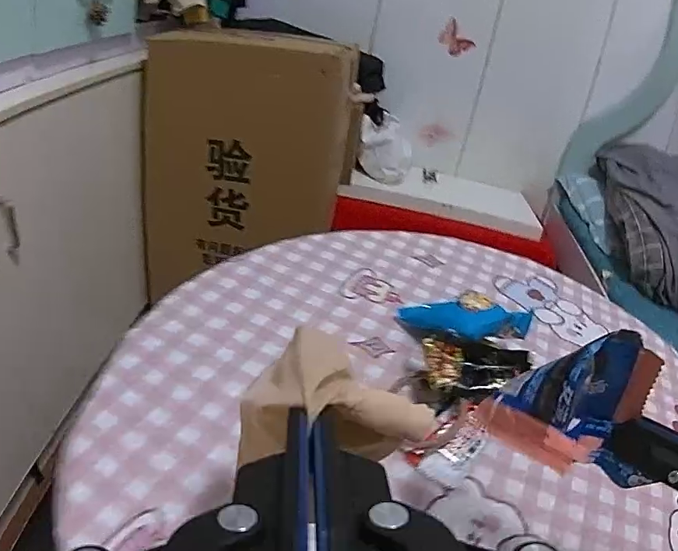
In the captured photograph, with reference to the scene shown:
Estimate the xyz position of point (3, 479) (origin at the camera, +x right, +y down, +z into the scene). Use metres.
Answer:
(-0.651, 0.395, 0.703)

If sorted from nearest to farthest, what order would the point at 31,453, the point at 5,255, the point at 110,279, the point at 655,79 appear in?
the point at 5,255
the point at 31,453
the point at 110,279
the point at 655,79

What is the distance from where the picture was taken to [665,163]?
136.4 cm

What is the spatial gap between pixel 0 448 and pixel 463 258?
86.2 cm

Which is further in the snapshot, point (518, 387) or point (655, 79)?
point (655, 79)

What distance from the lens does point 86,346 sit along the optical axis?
998 mm

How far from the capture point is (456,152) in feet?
5.520

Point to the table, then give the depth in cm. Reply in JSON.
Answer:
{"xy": [160, 403], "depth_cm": 28.4}

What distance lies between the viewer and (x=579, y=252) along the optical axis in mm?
1372

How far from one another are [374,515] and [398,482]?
0.208 metres

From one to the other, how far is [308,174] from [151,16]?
0.631 metres

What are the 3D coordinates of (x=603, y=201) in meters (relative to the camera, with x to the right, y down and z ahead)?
(0.897, -0.256, 1.433)

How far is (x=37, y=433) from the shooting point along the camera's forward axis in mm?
824

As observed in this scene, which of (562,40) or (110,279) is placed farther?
(562,40)

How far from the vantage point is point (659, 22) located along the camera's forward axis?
50.24 inches

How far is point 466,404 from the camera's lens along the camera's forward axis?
302 mm

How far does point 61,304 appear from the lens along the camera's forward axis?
858 millimetres

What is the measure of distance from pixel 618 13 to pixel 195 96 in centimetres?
145.8
